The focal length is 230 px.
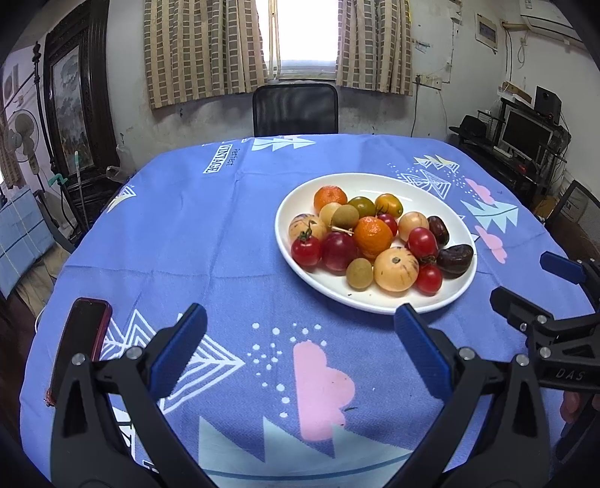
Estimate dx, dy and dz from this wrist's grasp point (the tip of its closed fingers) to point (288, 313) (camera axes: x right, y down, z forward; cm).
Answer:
(-1.0, 3.6, 8.0)

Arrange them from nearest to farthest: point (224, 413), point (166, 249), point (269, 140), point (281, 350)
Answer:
point (224, 413), point (281, 350), point (166, 249), point (269, 140)

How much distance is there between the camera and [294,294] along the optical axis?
0.745 ft

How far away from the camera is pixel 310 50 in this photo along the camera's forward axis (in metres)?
0.976

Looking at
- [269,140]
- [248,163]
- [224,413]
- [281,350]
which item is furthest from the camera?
[269,140]

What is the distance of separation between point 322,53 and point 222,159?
1046 mm

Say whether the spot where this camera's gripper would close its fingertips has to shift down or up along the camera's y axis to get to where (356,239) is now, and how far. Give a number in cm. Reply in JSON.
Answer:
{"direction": "up", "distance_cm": 3.4}

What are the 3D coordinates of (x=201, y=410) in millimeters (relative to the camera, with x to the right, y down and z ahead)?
(-79, 138, 134)

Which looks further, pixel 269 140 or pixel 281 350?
pixel 269 140

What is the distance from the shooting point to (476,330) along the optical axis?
177 mm

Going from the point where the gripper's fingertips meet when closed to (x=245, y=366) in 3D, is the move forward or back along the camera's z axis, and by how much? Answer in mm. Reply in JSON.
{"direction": "forward", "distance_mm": 39}

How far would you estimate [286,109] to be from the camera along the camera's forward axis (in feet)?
3.320

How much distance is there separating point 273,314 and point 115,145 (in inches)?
58.85

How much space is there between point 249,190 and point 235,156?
0.181m

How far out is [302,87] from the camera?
958 mm

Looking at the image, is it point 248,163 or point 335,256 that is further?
point 248,163

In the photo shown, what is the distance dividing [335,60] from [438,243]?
1.292 m

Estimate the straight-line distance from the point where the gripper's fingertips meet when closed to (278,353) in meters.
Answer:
0.084

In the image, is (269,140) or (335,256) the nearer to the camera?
(335,256)

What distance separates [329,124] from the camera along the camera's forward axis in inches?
41.87

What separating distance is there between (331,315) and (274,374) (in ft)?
0.255

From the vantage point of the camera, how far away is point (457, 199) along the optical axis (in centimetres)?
36.7

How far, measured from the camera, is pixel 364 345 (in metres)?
0.185

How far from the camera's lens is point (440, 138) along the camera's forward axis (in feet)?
4.308

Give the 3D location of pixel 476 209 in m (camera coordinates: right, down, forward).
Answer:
(0.340, -0.056, 0.345)

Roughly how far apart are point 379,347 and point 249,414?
12.5 cm

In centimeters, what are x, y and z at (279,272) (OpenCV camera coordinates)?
(-2.2, 3.7, 24.8)
